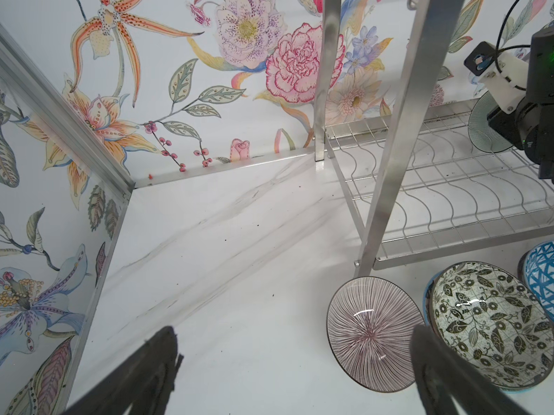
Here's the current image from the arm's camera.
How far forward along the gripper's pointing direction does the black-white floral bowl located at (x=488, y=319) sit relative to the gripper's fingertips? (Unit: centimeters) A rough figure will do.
approximately 14 cm
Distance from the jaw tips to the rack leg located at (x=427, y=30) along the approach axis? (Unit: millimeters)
approximately 84 mm
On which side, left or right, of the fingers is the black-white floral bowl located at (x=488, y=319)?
right
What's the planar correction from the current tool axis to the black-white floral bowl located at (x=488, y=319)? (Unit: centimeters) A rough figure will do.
25 cm to the right, 17 cm down
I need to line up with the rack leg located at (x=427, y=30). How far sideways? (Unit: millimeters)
71 mm to the right
